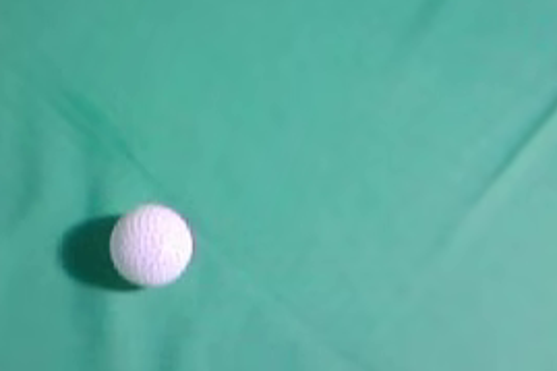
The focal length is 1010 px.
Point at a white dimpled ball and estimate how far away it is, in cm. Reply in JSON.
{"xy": [148, 239], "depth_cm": 48.7}
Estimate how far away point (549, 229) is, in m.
0.53
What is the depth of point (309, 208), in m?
0.53
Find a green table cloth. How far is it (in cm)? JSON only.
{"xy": [493, 119], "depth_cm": 55.6}
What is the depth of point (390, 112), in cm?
55.8
